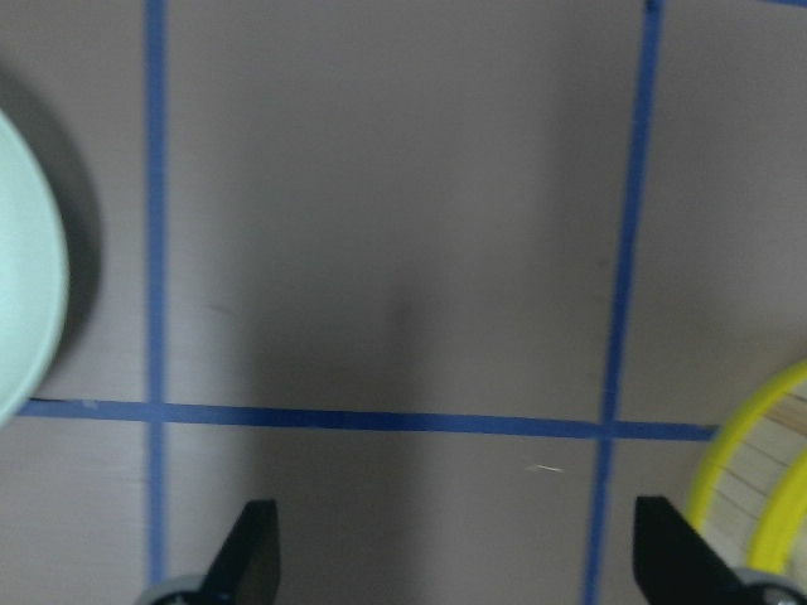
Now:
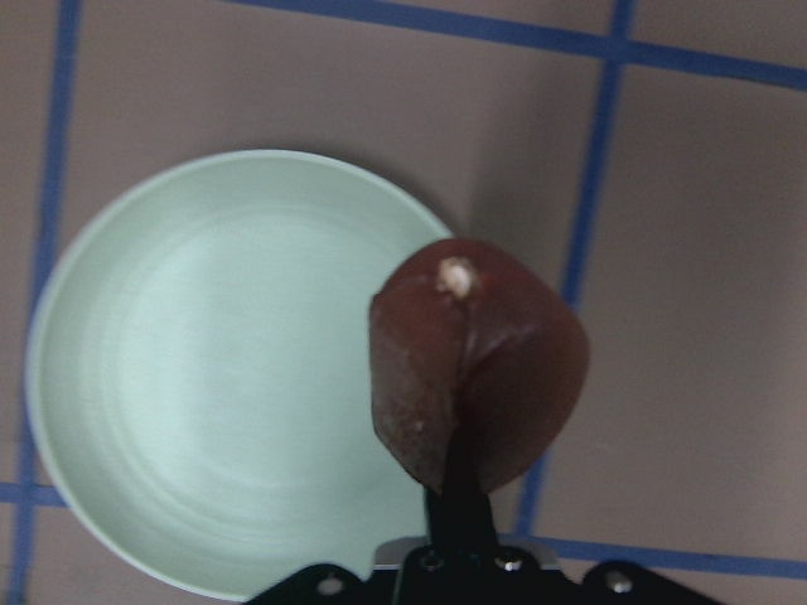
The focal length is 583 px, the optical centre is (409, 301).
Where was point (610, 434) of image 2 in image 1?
[223, 295]
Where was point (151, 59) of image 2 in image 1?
out of view
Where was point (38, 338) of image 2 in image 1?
out of view
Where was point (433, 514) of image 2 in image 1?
on the gripper
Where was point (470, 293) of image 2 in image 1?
out of view
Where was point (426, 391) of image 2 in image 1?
out of view
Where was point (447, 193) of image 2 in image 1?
[21, 61]
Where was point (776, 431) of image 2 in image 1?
[388, 285]
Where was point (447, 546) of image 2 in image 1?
on the gripper
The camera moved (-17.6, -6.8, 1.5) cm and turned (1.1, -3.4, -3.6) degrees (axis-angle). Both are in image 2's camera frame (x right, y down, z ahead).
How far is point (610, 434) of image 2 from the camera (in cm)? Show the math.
In image 1: (223, 295)
Lens distortion: small
Corrected for the turn = (223, 295) rotated by (-1.1, 3.4, 3.6) degrees = (261, 296)
Disparity in x = 261 - 610 = -349 px
Pixels from centre = 261 - 409 = -148 px
Depth = (focal length * move right - pixels from centre * move ahead) / disparity = (583 * (-17.6) - (-148) * 1.5) / (-349) = (-10260.8 - (-222)) / (-349) = -10038.8 / (-349) = 28.8 cm
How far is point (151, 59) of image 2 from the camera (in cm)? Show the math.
In image 1: out of view, so can't triangulate
Estimated depth ~ 25.9 cm
